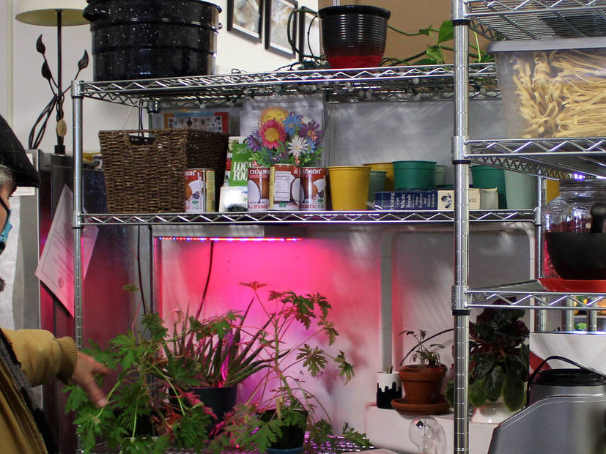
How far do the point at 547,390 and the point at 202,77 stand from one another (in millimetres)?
1098

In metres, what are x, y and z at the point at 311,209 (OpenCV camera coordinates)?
(0.02, -0.04, 2.57)

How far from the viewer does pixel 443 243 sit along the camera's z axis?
9.35ft

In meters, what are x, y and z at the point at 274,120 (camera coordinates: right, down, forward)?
(-0.07, -0.27, 2.71)

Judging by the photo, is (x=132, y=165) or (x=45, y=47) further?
(x=45, y=47)

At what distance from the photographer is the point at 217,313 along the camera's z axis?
3054mm

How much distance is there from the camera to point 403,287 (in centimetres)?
290

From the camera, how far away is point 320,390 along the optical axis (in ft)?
9.72

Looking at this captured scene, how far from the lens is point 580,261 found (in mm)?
2036

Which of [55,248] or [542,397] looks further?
[55,248]

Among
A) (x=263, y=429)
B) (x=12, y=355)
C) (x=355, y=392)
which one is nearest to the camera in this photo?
(x=12, y=355)

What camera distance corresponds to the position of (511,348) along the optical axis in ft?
8.33

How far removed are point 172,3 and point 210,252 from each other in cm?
74

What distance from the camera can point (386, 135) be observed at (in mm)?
2929

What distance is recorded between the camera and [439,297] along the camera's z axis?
2859mm

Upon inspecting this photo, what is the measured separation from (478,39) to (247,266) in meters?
0.93

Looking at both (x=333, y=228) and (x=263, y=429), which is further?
(x=333, y=228)

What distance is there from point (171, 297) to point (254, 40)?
0.92m

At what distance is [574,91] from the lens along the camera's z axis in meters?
2.02

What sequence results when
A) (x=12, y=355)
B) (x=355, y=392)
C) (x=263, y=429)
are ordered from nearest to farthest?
(x=12, y=355)
(x=263, y=429)
(x=355, y=392)

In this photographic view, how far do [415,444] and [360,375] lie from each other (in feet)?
1.22

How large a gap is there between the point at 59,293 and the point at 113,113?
58 centimetres

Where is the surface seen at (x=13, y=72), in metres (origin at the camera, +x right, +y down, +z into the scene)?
(-0.85, -0.46, 3.26)
